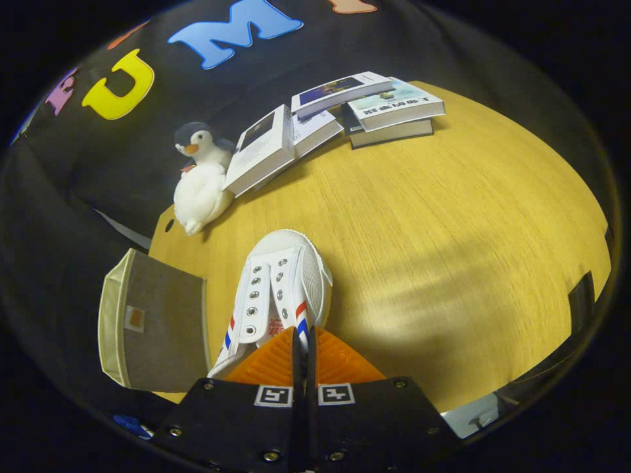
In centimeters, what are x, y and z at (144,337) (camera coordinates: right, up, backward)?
(-24.2, -16.3, -20.1)

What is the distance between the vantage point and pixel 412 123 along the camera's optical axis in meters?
0.308

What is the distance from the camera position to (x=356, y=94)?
35.7 cm

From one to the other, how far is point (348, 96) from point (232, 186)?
1.085 ft

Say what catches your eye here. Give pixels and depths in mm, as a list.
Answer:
- counter (436, 249): 239 mm

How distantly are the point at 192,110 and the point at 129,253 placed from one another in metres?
0.600

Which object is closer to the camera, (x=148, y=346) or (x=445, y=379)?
(x=445, y=379)

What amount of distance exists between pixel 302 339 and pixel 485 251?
0.242m

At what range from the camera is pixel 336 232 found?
0.318 m

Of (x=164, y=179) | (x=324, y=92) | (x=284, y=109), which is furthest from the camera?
(x=164, y=179)

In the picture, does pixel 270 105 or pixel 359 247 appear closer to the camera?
pixel 359 247

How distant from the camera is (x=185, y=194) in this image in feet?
1.362

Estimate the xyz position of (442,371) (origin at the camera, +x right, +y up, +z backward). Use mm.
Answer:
(146, -171, -163)

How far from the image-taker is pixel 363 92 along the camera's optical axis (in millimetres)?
353

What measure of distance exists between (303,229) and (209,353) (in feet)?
1.031

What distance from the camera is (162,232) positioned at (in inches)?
25.57

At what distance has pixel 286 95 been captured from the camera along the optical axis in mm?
559

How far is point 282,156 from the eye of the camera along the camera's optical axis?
1.160 feet
